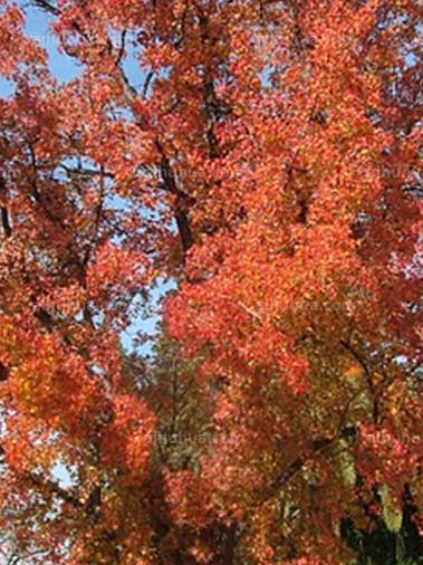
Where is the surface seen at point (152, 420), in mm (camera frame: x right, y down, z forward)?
(-732, 1709, 14747)

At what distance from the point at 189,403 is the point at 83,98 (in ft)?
14.9

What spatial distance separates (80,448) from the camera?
15.4 metres

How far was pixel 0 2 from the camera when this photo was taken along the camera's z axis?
1722cm

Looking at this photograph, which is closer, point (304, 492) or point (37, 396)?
point (37, 396)

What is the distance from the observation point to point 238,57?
1609 centimetres

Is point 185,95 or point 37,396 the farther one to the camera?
point 185,95

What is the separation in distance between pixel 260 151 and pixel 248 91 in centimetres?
145

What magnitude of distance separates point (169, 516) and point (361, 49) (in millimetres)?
6699

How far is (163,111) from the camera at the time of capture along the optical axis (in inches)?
656

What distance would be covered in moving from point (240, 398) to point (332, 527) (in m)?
2.63

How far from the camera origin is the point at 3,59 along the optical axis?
52.4ft

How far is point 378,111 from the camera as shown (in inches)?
580

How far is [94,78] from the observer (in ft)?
54.5

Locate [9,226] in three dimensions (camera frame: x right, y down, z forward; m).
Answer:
(-2.77, -0.77, 16.40)

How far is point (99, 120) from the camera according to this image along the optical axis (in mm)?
16222

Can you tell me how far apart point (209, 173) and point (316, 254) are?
3902 mm

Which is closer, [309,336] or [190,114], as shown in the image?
[309,336]

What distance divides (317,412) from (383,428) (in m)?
1.02

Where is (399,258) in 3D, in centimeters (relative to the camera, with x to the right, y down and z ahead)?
(222, -28, 1405)

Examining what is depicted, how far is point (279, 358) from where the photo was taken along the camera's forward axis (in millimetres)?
13139
